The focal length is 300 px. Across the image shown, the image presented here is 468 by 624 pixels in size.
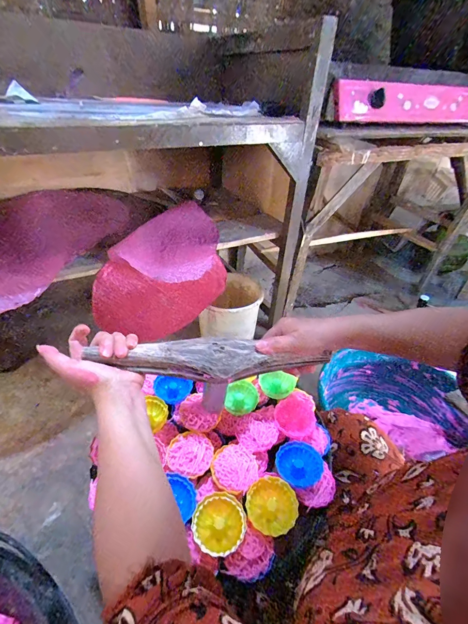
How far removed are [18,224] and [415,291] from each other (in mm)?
1559

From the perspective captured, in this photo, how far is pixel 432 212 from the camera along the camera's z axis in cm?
150.8

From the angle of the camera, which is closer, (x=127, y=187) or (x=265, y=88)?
(x=265, y=88)

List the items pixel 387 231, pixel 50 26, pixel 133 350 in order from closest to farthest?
1. pixel 133 350
2. pixel 50 26
3. pixel 387 231

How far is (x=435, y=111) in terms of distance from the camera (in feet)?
2.985

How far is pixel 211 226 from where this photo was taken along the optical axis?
2.844 ft

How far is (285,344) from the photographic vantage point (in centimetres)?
39.4

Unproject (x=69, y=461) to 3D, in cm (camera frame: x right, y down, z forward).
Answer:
(-44.0, 40.0, 80.3)

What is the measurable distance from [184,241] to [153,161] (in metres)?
0.426

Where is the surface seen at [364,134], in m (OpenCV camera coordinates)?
(0.361, -0.492, 0.835)

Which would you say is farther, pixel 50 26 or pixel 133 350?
pixel 50 26

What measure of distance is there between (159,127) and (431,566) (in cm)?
70.7

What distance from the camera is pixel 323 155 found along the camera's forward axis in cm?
79.3

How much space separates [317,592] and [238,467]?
149mm

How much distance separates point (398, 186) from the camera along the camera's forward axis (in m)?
1.557

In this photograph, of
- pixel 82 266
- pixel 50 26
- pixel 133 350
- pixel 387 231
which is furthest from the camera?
pixel 387 231

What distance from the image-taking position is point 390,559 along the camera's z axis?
0.793 ft

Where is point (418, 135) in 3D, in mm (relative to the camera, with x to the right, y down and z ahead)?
(562, -538, 918)

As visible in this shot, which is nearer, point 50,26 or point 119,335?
point 119,335

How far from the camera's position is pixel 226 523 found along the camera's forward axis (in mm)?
360

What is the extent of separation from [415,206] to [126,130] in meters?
1.484

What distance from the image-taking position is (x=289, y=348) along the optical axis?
0.395 metres

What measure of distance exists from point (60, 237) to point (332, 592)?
86.3 centimetres
